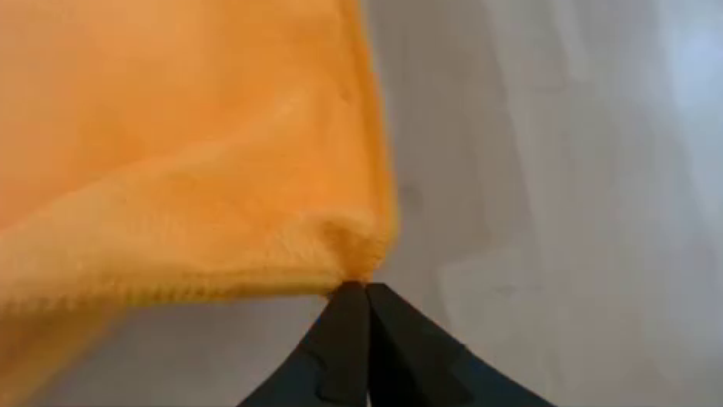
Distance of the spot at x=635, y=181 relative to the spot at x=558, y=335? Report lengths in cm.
Roughly 7.5 centimetres.
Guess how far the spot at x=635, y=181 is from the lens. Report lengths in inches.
Approximately 8.6 inches.
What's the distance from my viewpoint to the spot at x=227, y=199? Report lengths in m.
Close to 0.128 metres.
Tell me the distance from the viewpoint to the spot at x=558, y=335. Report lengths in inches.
About 7.7 inches.
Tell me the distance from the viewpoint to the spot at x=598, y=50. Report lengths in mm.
The camera is 214 millimetres from the spot at x=598, y=50.
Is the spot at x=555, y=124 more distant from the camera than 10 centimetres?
yes
